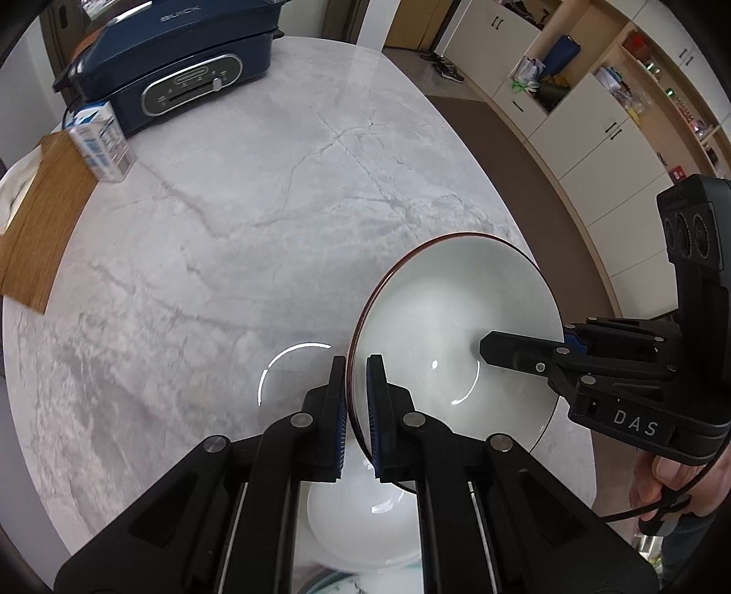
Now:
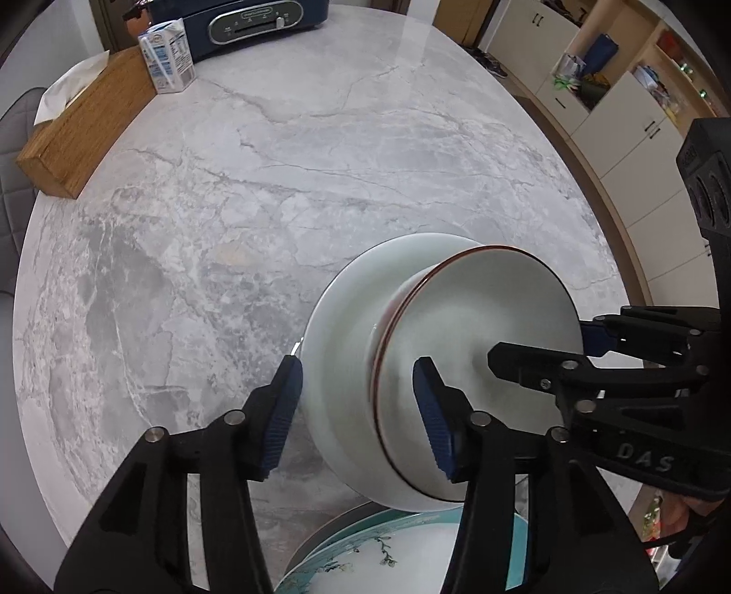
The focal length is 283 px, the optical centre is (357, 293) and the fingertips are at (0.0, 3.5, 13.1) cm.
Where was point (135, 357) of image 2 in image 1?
[145, 476]
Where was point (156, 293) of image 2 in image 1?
[147, 428]
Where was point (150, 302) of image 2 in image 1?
[145, 435]
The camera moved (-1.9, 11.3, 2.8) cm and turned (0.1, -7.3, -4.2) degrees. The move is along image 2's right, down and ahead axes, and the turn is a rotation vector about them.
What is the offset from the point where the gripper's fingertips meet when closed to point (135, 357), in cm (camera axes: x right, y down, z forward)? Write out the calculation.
In image 1: (145, 476)
Lens distortion: too large to triangulate
Estimated depth: about 16.9 cm
Right of the camera: about -17.7 cm
Down from the camera: about 5.1 cm
Offset = (right, down, depth) - fingertips = (-17.7, 5.1, 16.9) - (0.0, 3.5, 13.1) = (-17.7, 1.6, 3.8) cm
Between the fingers? no
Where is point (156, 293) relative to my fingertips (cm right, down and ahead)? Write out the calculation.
In image 1: (147, 428)
Lens distortion: too large to triangulate
Estimated depth: about 18.6 cm
Right of the camera: about -16.2 cm
Down from the camera: about 0.0 cm
Offset = (right, down, depth) - fingertips = (-16.2, 0.0, 18.6) - (0.0, 3.5, 13.1) = (-16.2, -3.5, 5.5) cm
Between the fingers? no
